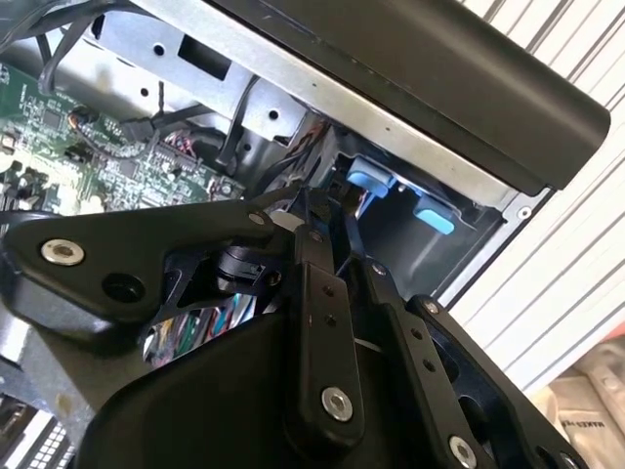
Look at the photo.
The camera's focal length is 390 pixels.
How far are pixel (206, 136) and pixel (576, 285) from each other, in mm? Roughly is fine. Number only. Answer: 355
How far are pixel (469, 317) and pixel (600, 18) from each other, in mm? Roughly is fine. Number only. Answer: 259
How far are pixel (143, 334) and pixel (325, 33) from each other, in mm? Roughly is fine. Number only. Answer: 97
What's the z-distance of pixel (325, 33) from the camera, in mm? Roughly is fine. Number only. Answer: 115
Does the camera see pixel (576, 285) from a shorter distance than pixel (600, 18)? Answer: No.
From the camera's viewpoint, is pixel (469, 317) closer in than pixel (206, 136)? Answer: No.
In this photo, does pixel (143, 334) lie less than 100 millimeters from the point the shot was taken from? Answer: Yes.
